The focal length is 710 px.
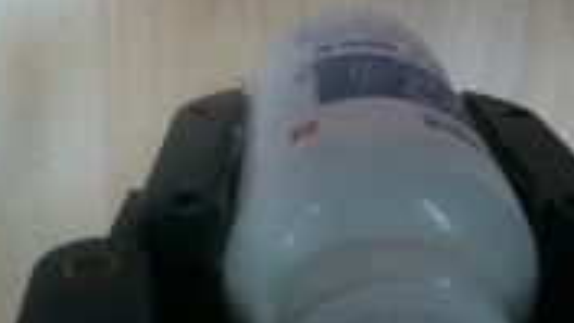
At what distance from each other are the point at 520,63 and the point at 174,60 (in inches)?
5.17

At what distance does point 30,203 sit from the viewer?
28.0 centimetres

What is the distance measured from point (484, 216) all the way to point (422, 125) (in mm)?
12

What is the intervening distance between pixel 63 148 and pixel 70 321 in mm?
216

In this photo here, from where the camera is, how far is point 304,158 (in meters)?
0.07

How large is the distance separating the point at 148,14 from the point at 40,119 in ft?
0.19

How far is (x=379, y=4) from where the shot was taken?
0.26 metres

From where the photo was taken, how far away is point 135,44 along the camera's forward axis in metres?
0.25

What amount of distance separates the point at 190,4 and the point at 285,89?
0.17m

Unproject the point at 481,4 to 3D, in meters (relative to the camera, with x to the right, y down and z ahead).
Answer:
(0.071, -0.058, 0.258)

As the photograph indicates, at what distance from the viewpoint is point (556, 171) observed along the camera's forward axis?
0.09 metres

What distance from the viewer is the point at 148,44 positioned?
25.4 centimetres

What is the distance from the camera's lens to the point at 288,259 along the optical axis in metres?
0.07

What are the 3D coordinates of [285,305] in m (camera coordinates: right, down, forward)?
(0.000, 0.014, 0.069)

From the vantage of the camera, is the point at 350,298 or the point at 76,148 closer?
the point at 350,298

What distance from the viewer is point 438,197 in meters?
0.07

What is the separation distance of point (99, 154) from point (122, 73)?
1.39 inches

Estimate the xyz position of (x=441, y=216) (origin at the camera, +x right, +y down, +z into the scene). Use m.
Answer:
(0.015, 0.005, 0.070)

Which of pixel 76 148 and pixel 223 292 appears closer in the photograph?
pixel 223 292

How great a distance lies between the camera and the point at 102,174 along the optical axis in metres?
0.28
